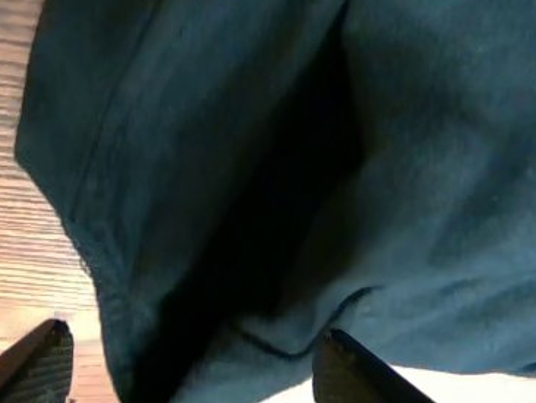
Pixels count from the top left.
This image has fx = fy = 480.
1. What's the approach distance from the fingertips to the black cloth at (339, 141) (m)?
0.034 m
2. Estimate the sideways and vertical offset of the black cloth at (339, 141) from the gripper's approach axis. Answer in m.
right: 0.034 m, then up: 0.030 m
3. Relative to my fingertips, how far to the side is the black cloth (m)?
right: 0.034 m
